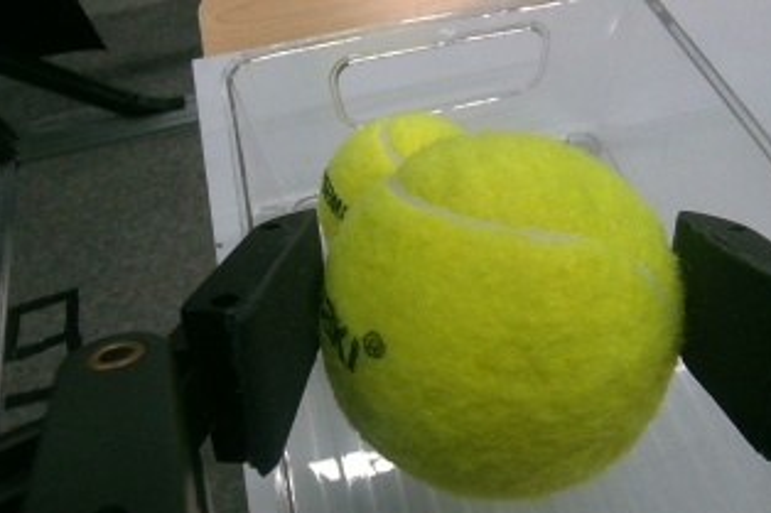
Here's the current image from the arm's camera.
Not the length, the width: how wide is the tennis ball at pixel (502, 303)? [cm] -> 5.3 centimeters
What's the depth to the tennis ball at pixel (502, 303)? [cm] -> 6.6 centimeters
